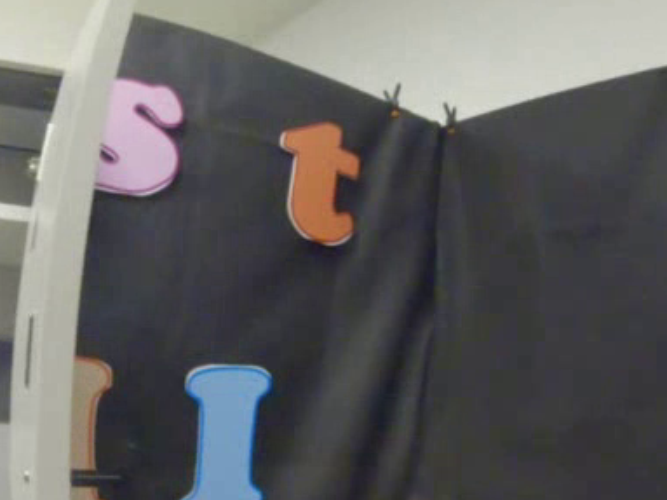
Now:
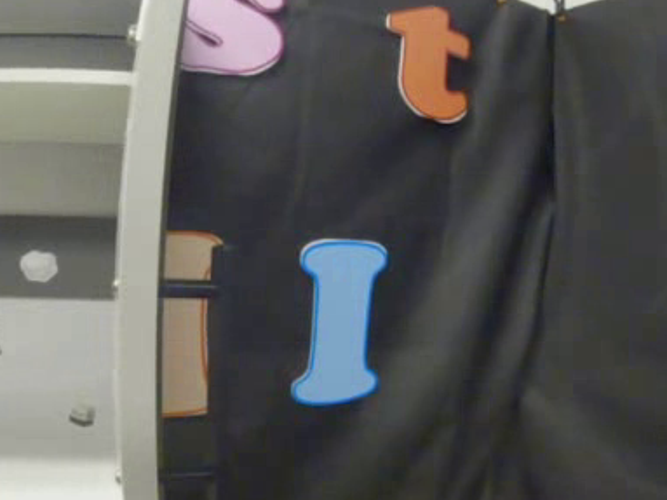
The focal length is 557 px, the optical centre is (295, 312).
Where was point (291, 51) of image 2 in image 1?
[186, 170]
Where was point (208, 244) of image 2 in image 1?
[97, 370]
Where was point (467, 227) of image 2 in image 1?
[348, 345]
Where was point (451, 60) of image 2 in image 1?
[341, 179]
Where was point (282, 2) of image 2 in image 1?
[181, 117]
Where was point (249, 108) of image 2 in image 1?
[143, 230]
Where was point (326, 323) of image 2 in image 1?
[211, 445]
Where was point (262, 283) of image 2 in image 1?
[148, 408]
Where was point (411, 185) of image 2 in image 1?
[295, 309]
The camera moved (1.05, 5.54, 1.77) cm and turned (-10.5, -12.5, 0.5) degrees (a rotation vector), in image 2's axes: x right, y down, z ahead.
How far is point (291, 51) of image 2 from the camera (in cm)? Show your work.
In image 1: (186, 170)
Lens distortion: too large to triangulate
Estimated depth ≈ 82.6 cm
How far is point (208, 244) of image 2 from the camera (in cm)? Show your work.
In image 1: (97, 370)
Lens distortion: too large to triangulate
Estimated depth ≈ 82.0 cm
